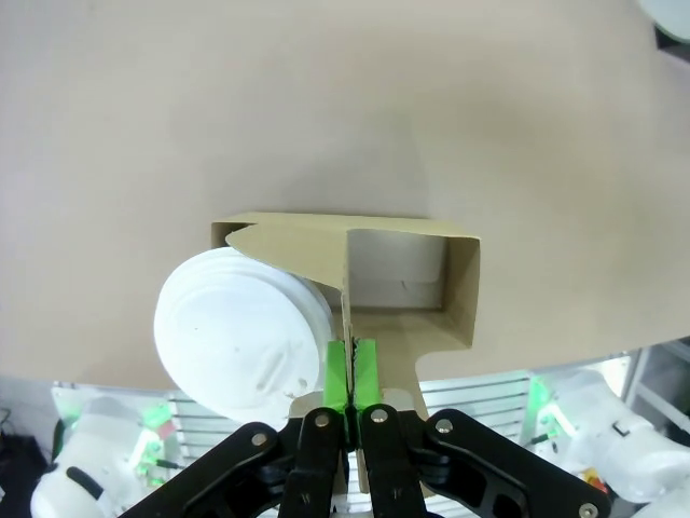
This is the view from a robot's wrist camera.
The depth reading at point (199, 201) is 355 millimeters.
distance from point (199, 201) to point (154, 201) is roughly 48 millimeters
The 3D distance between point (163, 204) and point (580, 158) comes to 450 millimeters.
